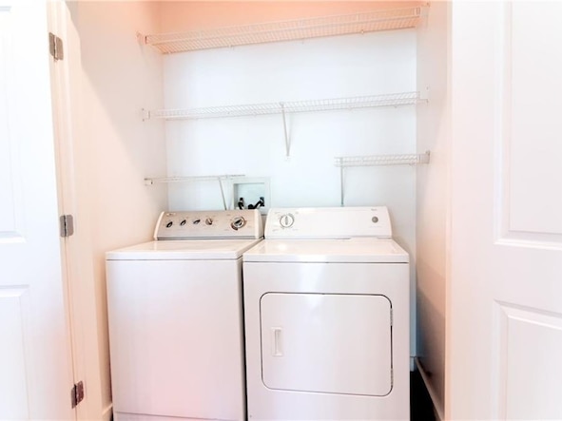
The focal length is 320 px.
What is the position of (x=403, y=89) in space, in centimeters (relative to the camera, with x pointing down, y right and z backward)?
(-78, 79, -208)

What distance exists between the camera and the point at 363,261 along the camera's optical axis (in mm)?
1399

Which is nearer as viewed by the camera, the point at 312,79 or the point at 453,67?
the point at 453,67

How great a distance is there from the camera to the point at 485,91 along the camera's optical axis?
3.19 ft

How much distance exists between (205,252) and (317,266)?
0.53m

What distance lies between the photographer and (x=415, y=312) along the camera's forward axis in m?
2.13

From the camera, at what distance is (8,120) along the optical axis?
48.6 inches

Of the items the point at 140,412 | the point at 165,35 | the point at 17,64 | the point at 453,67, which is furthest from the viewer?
the point at 165,35

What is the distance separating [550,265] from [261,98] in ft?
6.13

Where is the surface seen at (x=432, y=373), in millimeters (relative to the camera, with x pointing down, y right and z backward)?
(885, 822, -1751)

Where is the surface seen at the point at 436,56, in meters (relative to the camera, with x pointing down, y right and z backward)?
(-0.76, 0.77, -1.59)

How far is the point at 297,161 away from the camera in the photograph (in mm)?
2223

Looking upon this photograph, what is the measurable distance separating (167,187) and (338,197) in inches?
48.8

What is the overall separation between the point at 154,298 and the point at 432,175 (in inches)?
60.8

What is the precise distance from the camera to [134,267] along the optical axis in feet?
5.14

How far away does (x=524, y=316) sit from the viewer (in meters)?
0.95

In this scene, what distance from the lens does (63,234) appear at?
131 centimetres

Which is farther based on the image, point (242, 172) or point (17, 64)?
point (242, 172)

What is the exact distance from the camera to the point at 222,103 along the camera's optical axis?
2.30 m

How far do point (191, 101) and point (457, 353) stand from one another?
7.14 feet

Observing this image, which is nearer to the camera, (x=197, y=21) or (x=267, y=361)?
(x=267, y=361)

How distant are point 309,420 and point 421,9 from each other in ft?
7.25

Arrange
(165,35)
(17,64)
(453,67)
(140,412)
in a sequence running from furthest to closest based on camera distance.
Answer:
1. (165,35)
2. (140,412)
3. (17,64)
4. (453,67)
